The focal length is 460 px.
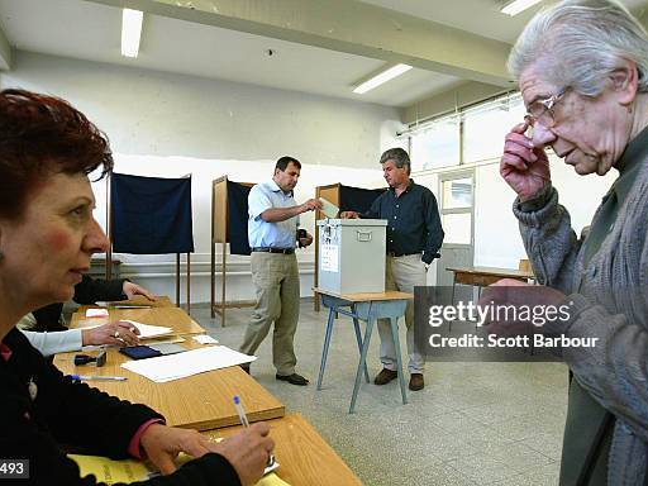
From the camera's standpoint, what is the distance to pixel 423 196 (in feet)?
10.8

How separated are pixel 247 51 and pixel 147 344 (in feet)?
14.8

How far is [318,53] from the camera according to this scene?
5285mm

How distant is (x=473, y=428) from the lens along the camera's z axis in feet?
7.81

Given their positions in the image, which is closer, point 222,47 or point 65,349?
point 65,349

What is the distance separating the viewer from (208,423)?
0.92m

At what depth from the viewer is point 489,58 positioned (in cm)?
467

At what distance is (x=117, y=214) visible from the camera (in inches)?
196

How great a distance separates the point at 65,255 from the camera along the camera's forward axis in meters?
0.56

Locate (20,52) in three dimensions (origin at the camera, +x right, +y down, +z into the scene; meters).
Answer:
(-3.36, -2.12, 5.28)

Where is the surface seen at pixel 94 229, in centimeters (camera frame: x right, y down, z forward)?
(-29, -2, 61)

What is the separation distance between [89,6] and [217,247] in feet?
9.72

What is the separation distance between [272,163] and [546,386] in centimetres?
456

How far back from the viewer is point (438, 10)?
13.5 ft

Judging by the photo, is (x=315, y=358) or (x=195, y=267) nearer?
(x=315, y=358)

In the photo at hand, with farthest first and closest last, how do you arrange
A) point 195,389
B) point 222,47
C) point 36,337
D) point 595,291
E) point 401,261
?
point 222,47 > point 401,261 > point 36,337 > point 195,389 > point 595,291

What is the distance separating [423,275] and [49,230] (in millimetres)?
2932

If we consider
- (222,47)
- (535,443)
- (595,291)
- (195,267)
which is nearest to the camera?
(595,291)

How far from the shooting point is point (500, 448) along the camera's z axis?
2145mm

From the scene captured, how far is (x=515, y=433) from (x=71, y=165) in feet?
7.90

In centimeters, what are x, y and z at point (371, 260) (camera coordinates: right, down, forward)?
(29, 10, 275)

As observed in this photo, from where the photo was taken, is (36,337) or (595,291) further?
(36,337)

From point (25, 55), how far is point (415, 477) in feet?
19.4
